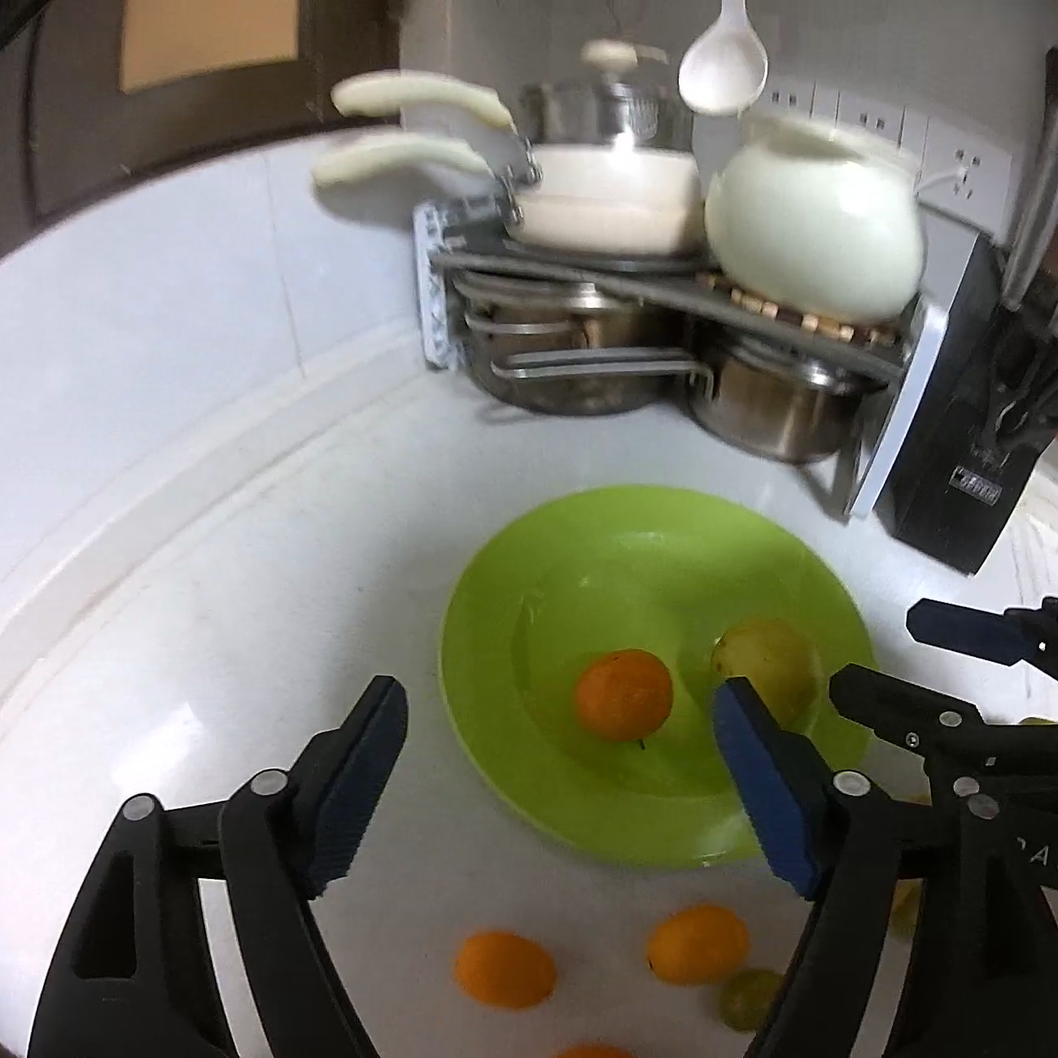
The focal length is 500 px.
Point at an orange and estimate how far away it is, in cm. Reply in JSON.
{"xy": [623, 694], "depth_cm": 19.0}
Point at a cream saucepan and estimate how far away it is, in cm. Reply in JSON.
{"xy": [607, 200], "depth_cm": 29.0}
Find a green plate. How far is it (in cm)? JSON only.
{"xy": [485, 587], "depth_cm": 25.4}
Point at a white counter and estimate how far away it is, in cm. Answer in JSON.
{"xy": [199, 619], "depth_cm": 24.9}
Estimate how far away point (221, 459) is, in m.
0.313
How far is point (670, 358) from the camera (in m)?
0.354
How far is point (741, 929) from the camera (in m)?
0.135
